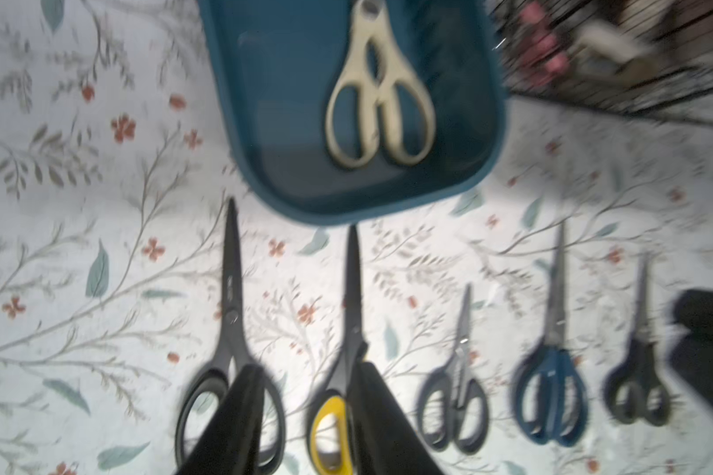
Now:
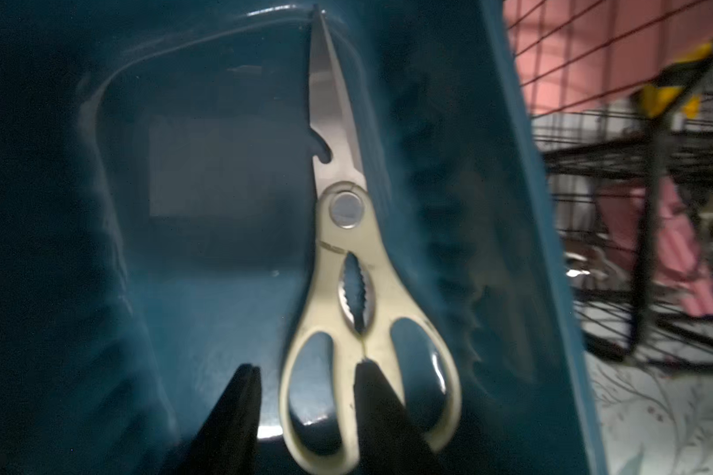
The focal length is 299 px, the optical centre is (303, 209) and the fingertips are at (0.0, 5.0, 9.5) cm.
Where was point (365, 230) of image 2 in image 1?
[380, 22]
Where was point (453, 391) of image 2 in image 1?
[430, 124]
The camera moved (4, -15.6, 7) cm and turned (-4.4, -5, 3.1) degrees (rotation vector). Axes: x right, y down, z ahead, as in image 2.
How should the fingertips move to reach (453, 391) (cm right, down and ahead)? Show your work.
Same point in image 1: (430, 124)
Lens distortion: small
Corrected for the turn = (430, 124) rotated by (4.4, 5, -3.1) degrees = (460, 86)
Disparity in y = 86 - 391 = -305 px
Pixels from centre = 86 - 209 = -123 px
Depth = (focal length × move down - pixels from centre × move ahead) / disparity = (299 × (-15.6) - (-123) × 7) / (-305) = (-4664.4 - (-861)) / (-305) = -3803.4 / (-305) = 12.5 cm
Right of the camera ≈ 6.3 cm
Down from the camera ≈ 7.1 cm
From the fingertips = (right, down, depth) - fingertips = (6.3, 7.1, 12.5) - (0.0, 5.0, 9.5) = (6.3, 2.1, 3.0) cm
Would closing now pinch that exact spot? no
